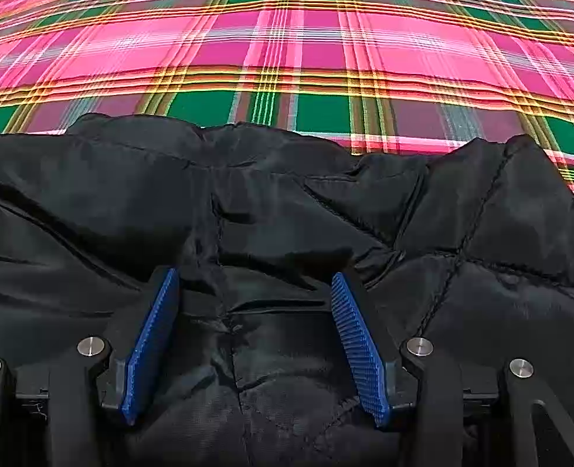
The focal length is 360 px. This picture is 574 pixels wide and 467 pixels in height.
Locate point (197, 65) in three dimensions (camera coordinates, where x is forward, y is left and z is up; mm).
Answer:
(249, 68, 128)

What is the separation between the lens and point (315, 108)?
0.715ft

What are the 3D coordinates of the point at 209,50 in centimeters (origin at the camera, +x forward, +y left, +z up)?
(26.1, 6.2, 14.9)

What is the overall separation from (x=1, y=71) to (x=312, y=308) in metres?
0.415

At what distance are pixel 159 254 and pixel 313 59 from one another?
7.74 inches

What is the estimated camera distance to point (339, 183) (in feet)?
0.450

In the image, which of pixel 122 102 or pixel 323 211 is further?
pixel 122 102

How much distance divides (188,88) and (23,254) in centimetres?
16.8

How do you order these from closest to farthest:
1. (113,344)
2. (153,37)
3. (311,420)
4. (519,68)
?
(113,344)
(311,420)
(519,68)
(153,37)

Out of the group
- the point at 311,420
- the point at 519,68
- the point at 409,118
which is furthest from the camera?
the point at 519,68

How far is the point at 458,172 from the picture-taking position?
140mm

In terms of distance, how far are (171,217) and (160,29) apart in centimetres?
26.2

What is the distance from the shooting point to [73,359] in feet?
0.216

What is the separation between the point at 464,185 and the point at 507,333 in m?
0.063

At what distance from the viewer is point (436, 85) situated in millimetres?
231

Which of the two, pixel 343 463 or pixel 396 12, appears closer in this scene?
pixel 343 463

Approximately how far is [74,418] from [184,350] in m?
0.054

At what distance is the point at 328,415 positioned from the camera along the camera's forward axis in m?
0.095

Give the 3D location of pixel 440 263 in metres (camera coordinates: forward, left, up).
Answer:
(0.129, -0.059, -0.013)

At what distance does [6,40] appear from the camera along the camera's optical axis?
12.89 inches

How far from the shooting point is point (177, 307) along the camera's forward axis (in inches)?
4.22

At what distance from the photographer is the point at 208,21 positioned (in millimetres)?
294

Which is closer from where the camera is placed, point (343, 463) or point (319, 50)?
point (343, 463)
